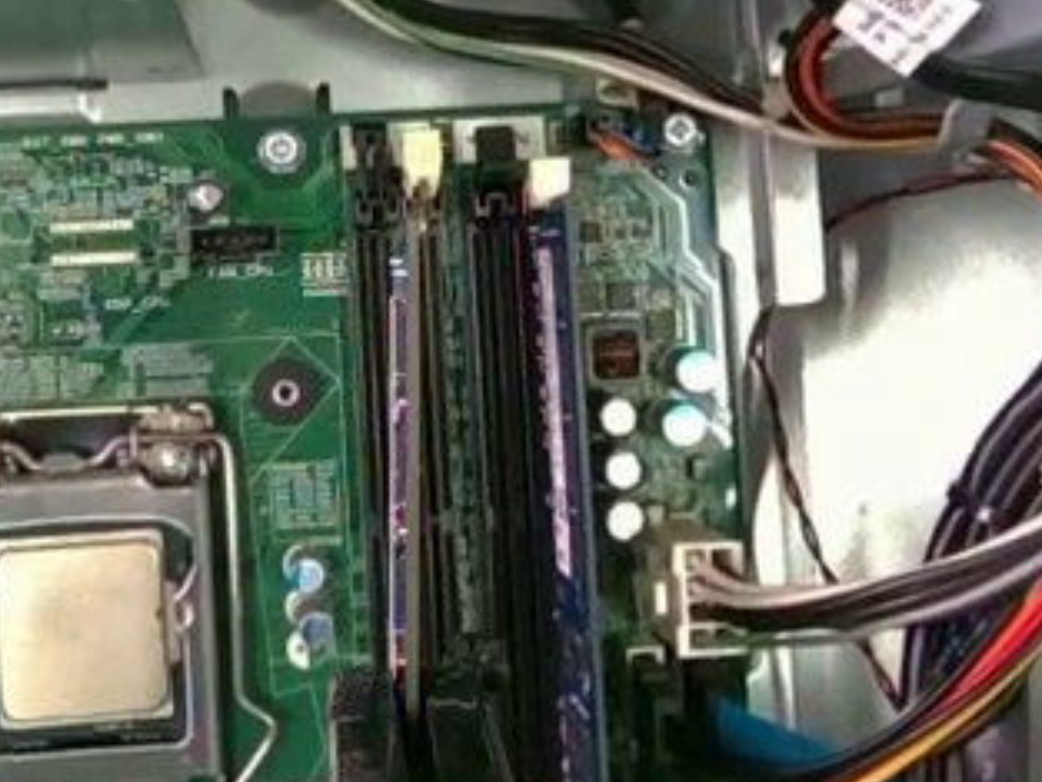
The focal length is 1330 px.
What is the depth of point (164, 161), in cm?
23.8
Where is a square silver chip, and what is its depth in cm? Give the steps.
Pixel: (78, 653)
Opposite edges: (70, 533), (82, 726)
Apparent span = sqrt((82 - 70)^2 + (726 - 533)^2) = 193 px
True span: about 3.3 cm
Depth = focal length * true span / apparent span = 1330 * 3.3 / 193 = 22.7 cm
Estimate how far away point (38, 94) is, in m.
0.243
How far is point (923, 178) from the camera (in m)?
0.255
